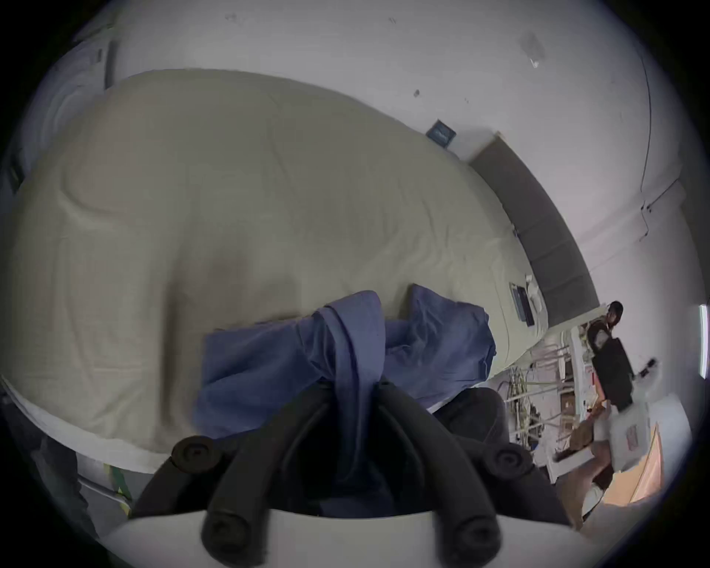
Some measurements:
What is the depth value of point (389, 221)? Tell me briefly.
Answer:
374 mm or so.
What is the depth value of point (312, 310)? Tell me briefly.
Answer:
233 mm or so.
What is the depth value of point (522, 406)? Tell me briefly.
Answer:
1055 mm or so.
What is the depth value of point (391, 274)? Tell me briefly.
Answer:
319 mm or so.
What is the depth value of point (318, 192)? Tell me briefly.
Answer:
315 mm or so.
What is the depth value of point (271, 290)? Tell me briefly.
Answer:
218 mm or so.
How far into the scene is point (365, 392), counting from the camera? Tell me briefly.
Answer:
Approximately 91 mm.
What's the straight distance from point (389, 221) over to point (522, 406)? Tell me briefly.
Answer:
1699 mm
